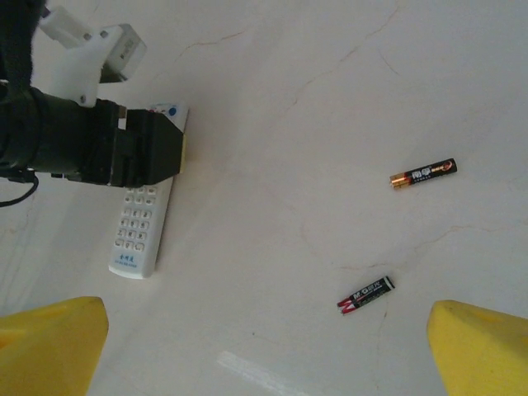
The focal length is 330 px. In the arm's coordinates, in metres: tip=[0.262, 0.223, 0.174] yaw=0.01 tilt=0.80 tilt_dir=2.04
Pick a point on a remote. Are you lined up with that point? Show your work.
Remote: pixel (138, 237)
Going straight down, the gripper lands at: (357, 290)
Gap right in the image ≈ -0.212 m
Gap up in the image ≈ 0.047 m
Image right, in the arm's axes = (cos(yaw), sin(yaw)) = (cos(0.01), sin(0.01)) = (1.000, 0.010)
Image up, in the arm's axes = (-sin(yaw), cos(yaw)) = (-0.010, 1.000)
Move = gap right × image right + gap up × image up = -0.212 × (1.000, 0.010) + 0.047 × (-0.010, 1.000) = (-0.212, 0.045) m
Target = tip + move = (0.262, 0.223) + (-0.212, 0.045) = (0.050, 0.268) m
Distance to move = √((-0.212)² + 0.045²) = 0.217 m
Lined up (within 0.02 m)? 0.217 ≥ 0.02, so no
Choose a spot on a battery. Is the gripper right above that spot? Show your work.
Battery: pixel (382, 286)
Going straight down, the gripper lands at: (357, 290)
Gap right in the image ≈ 0.018 m
Gap up in the image ≈ 0.003 m
Image right, in the arm's axes = (cos(yaw), sin(yaw)) = (cos(0.01), sin(0.01)) = (1.000, 0.010)
Image up, in the arm's axes = (-sin(yaw), cos(yaw)) = (-0.010, 1.000)
Move = gap right × image right + gap up × image up = 0.018 × (1.000, 0.010) + 0.003 × (-0.010, 1.000) = (0.018, 0.003) m
Target = tip + move = (0.262, 0.223) + (0.018, 0.003) = (0.280, 0.226) m
Distance to move = √(0.018² + 0.003²) = 0.018 m
Lined up (within 0.02 m)? 0.018 < 0.02, so yes
